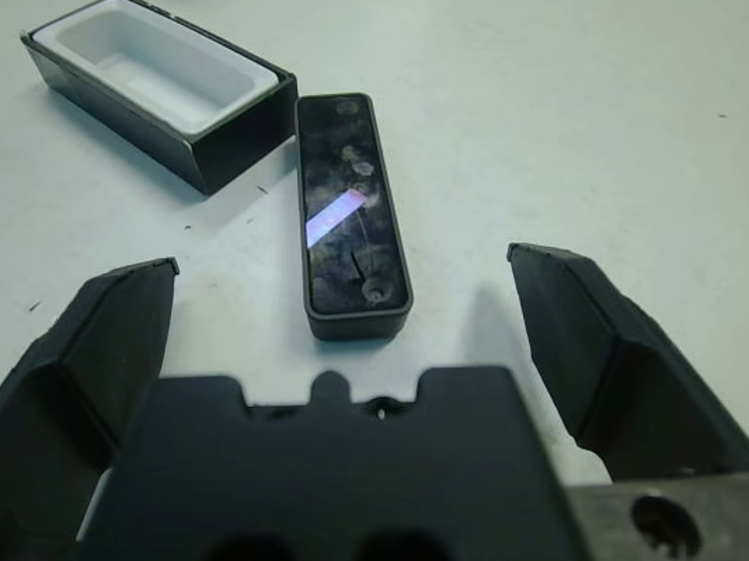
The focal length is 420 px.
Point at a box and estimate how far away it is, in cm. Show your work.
Position in the image: (197, 101)
Edge pixels: (122, 135), (197, 26)
Apparent span = √((197 − 122)² + (135 − 26)²) = 132 px
True span ≈ 5.2 cm
Distance = focal length × true span / apparent span = 420 × 5.2 / 132 = 16.5 cm
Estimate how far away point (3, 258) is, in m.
0.129
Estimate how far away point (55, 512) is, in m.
0.071
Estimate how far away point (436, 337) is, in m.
0.115
